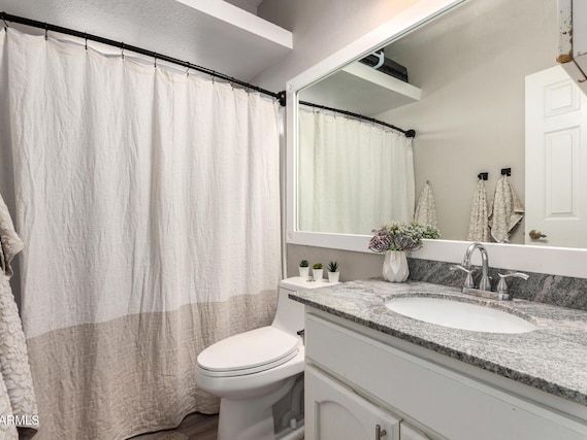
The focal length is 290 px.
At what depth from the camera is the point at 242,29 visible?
1685mm

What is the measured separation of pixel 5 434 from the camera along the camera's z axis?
0.83 m

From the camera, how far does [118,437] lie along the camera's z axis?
146cm

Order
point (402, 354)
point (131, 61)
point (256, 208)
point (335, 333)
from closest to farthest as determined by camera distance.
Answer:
point (402, 354)
point (335, 333)
point (131, 61)
point (256, 208)

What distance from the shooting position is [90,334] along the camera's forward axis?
1419 mm

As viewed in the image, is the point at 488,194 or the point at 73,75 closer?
the point at 488,194

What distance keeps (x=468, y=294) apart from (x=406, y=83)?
944 mm

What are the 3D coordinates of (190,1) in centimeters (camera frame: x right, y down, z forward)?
(-53, -112, 150)

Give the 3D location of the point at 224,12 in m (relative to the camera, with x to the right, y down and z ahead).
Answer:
(-0.38, -1.14, 1.61)

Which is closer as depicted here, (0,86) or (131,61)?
(0,86)

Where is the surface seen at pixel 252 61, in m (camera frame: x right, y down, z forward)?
(-0.29, -1.12, 2.06)

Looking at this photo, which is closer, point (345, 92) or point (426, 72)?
point (426, 72)

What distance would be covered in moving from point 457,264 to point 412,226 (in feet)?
0.76

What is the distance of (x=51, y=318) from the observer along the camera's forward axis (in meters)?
1.32

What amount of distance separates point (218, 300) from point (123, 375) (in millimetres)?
579

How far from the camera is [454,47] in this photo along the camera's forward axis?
1165 mm

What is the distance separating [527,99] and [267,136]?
1.41m

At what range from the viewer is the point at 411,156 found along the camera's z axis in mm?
1318

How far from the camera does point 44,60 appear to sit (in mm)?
1328

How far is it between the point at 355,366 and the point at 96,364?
4.21ft

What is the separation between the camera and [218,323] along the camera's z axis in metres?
1.75

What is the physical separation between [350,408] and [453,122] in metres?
1.11

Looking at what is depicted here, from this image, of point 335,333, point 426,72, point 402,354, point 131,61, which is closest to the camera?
point 402,354
